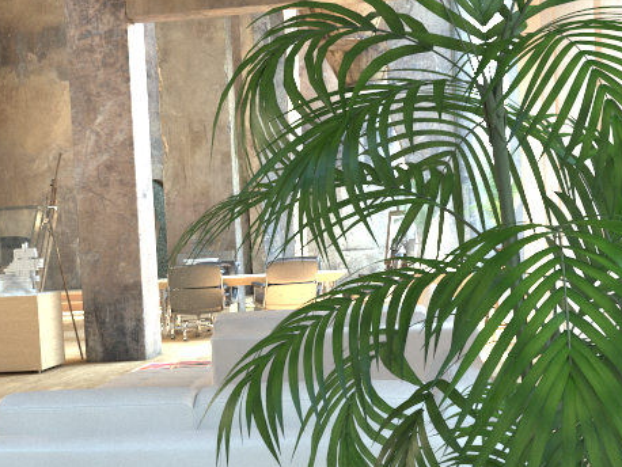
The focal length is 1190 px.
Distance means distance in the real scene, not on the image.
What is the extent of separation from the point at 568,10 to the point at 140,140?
490cm

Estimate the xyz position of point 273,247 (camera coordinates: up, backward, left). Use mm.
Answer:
(-219, -17662, 559)

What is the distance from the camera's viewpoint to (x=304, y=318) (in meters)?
1.68

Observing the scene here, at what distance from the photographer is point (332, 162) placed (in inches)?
69.3

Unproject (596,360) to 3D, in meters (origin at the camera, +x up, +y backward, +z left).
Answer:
(-0.14, -1.34, -0.31)

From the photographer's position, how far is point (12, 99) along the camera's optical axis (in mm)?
25789

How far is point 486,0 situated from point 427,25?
53.0ft

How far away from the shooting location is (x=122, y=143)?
1159 centimetres

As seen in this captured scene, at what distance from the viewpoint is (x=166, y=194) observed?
18.6 metres

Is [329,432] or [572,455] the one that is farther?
[329,432]

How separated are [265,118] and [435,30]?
16123mm

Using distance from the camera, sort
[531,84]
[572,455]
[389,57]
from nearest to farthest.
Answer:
1. [572,455]
2. [531,84]
3. [389,57]

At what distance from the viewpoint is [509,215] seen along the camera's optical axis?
1813mm

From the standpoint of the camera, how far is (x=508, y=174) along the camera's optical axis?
181 cm

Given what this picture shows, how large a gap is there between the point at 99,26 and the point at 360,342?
10462 mm

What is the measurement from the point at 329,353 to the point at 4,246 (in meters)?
37.6

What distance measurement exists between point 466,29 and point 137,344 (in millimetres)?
10099

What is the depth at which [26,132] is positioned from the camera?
2562 centimetres

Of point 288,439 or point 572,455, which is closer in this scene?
point 572,455

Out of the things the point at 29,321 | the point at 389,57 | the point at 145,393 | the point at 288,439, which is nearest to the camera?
the point at 389,57

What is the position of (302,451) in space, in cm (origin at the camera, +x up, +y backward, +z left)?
(-50, -274, 2)

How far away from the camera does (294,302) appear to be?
45.0ft

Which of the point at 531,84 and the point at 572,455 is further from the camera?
the point at 531,84
